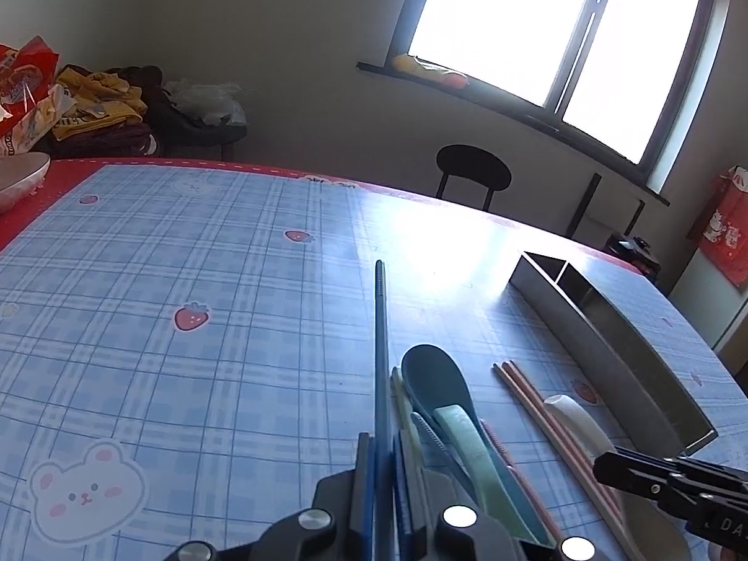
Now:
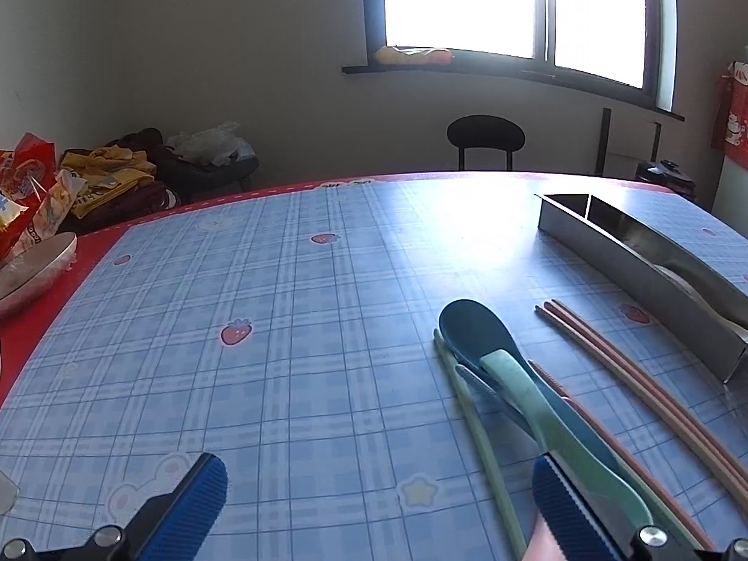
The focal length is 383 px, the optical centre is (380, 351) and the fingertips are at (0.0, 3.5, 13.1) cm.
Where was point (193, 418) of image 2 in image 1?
[132, 404]
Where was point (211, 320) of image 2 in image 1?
[168, 295]
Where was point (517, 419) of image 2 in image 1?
[462, 479]
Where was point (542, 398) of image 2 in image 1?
[491, 465]
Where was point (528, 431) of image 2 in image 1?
[472, 494]
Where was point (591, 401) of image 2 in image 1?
[531, 472]
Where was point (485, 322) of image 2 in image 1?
[446, 372]
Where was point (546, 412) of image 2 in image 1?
[493, 480]
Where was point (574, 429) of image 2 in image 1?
[515, 501]
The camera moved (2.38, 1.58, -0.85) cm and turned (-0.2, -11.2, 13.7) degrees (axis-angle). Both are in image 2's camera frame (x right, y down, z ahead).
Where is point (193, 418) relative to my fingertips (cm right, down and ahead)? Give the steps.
Same point in image 1: (132, 404)
Lens distortion: too large to triangulate
Depth ≈ 20.9 cm
Right of the camera ≈ -11.3 cm
Down from the camera ≈ 4.1 cm
Offset = (right, down, depth) − fingertips = (-11.3, 4.1, 20.9) − (0.0, 3.5, 13.1) = (-11.3, 0.6, 7.8) cm
Between the fingers? no
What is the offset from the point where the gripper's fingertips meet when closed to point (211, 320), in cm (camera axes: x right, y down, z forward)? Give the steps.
Same point in image 1: (168, 295)
Lens distortion: too large to triangulate
Depth ≈ 28.4 cm
Right of the camera ≈ -13.5 cm
Down from the camera ≈ -2.5 cm
Offset = (right, down, depth) − fingertips = (-13.5, -2.5, 28.4) − (0.0, 3.5, 13.1) = (-13.5, -6.0, 15.3) cm
Between the fingers? no
